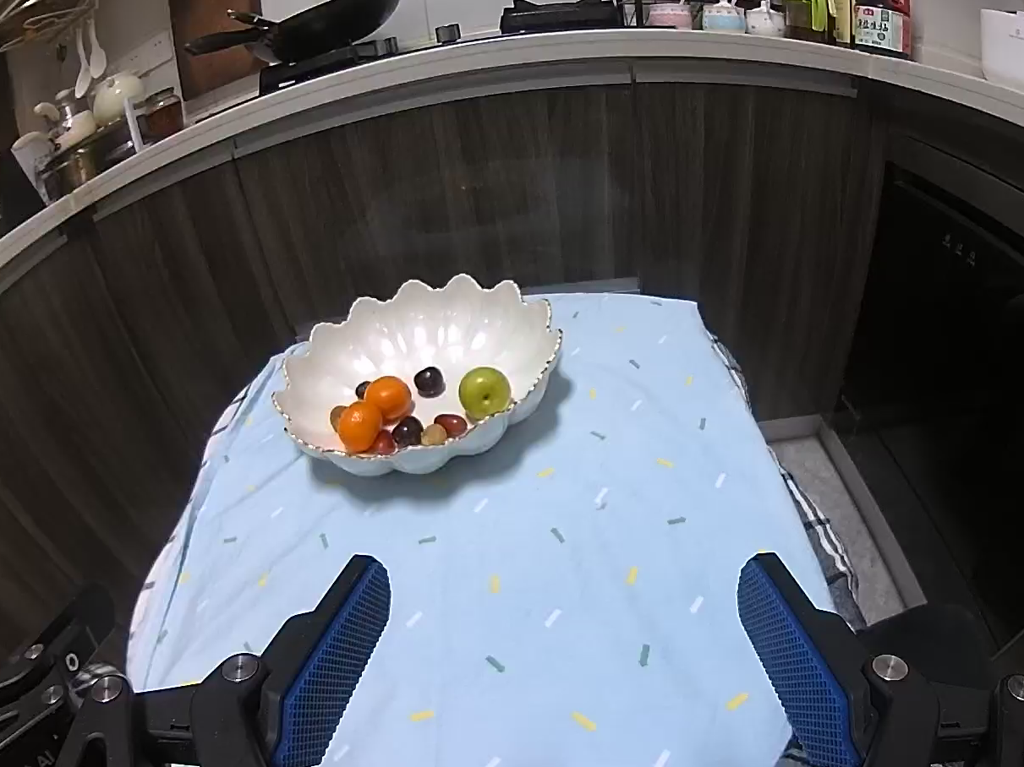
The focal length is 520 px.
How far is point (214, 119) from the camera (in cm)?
52.8
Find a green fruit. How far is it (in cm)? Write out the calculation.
Position in the image: (482, 390)
Opposite edges: (460, 401), (508, 380)
Span in pixels = √((508 - 460)² + (401 - 380)²) = 52 px
True span ≈ 4.6 cm
Distance = focal length · true span / span in pixels = 520 · 4.6 / 52 = 46.0 cm
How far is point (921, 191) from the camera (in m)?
0.558
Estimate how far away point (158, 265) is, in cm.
67.5
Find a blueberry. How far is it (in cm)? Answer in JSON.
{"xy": [430, 379], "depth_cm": 50.8}
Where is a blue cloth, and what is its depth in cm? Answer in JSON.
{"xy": [562, 707], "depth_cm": 27.8}
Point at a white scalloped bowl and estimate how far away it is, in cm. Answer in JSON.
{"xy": [459, 326], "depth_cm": 57.4}
